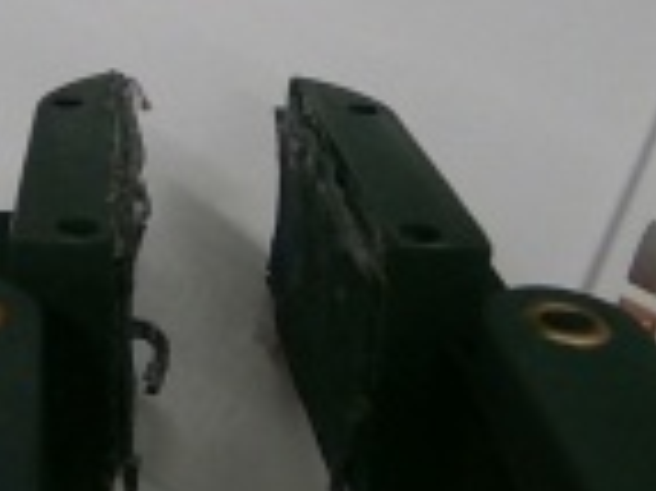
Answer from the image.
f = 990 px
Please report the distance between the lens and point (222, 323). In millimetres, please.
110 mm, roughly.

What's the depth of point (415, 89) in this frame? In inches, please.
It's about 5.6 in away.

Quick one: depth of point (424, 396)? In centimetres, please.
Somewhere near 7.7 cm.

